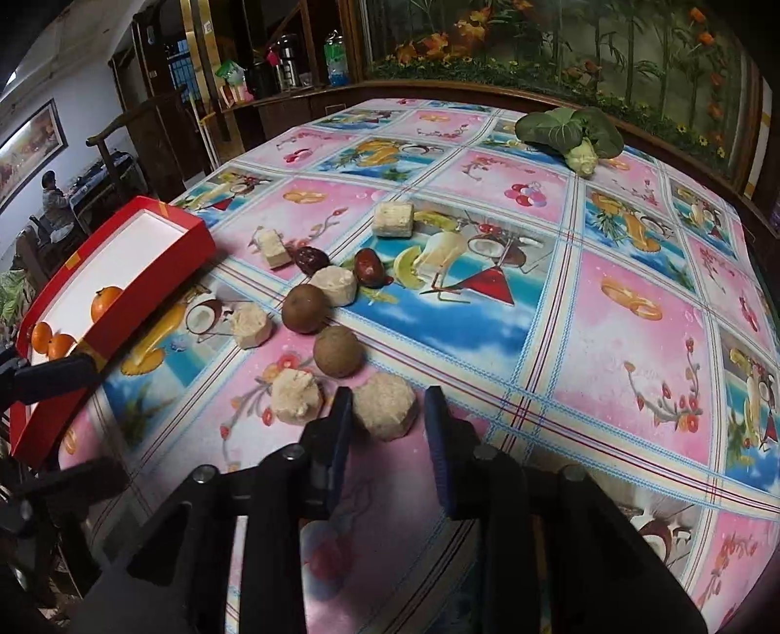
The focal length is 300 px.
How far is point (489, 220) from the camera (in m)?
0.21
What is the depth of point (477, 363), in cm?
14.0
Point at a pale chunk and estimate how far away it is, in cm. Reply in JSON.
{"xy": [385, 412], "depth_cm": 11.2}
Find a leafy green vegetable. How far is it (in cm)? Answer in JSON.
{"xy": [571, 132], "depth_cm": 25.0}
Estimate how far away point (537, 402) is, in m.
0.12
